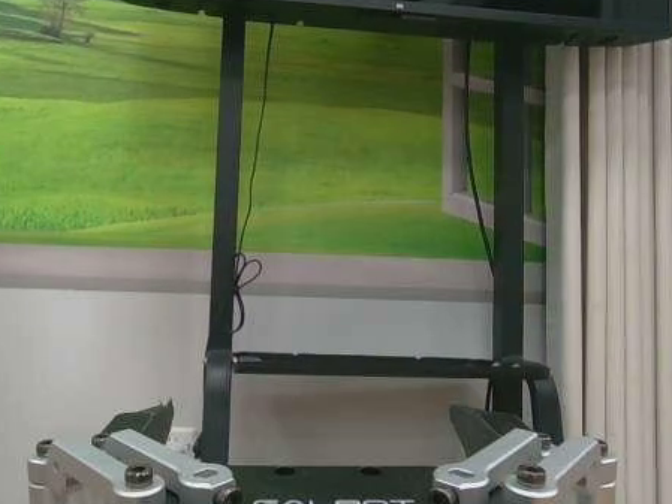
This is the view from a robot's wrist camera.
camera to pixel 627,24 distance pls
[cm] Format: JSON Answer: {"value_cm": 82.5}
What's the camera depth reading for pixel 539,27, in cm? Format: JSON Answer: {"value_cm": 80.1}
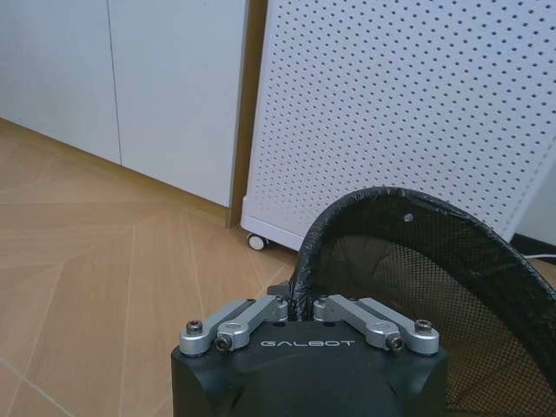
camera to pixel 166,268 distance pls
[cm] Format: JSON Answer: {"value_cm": 60.0}
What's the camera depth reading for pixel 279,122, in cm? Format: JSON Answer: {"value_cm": 61.7}
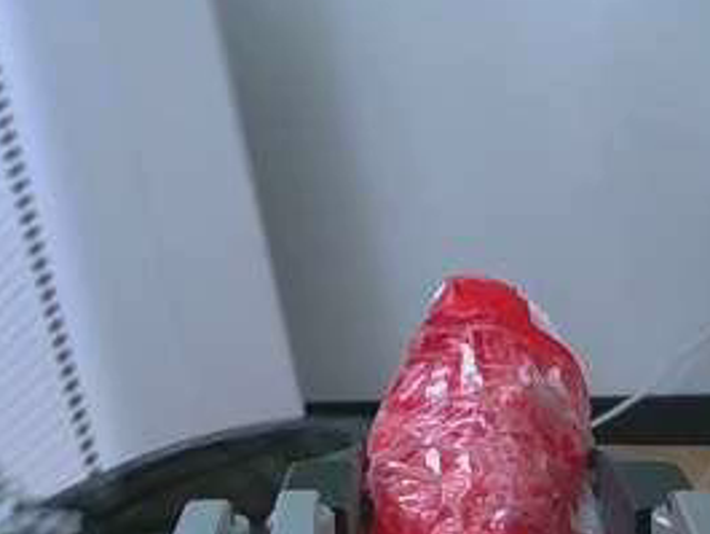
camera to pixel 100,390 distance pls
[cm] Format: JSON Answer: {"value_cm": 78.3}
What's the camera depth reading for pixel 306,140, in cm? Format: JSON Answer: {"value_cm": 107.9}
